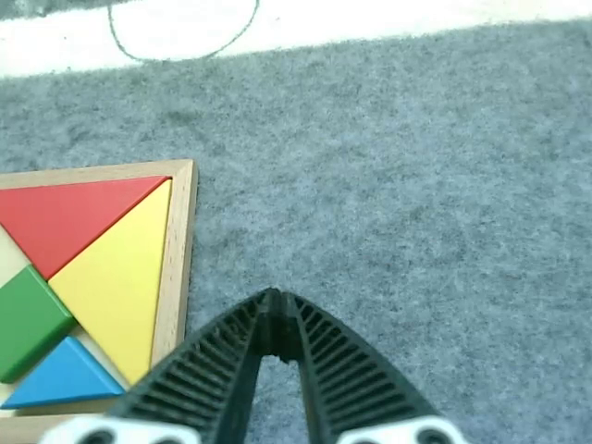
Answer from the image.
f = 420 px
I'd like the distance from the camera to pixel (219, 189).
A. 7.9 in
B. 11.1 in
A

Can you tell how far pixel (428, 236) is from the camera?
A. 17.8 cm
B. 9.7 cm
A

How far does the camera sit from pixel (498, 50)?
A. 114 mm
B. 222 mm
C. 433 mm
B

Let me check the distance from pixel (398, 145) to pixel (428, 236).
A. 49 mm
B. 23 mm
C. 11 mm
A

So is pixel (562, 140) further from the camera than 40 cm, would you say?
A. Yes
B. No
B

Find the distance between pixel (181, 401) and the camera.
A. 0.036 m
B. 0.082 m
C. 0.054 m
B

